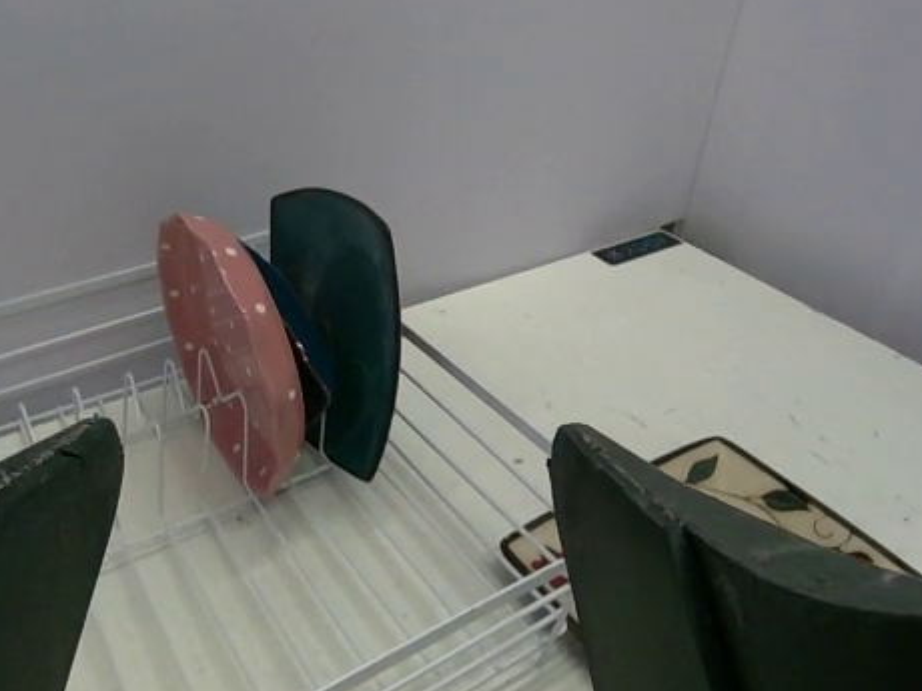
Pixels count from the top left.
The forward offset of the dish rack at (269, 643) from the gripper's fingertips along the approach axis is 77 mm.
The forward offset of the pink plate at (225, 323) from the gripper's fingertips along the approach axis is 233 mm.
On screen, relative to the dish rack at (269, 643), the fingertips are higher.
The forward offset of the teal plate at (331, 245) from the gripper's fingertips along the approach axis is 298 mm.
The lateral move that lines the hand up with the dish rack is 48 mm to the left.
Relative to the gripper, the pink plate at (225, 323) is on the left.
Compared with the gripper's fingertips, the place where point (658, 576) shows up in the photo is lower.
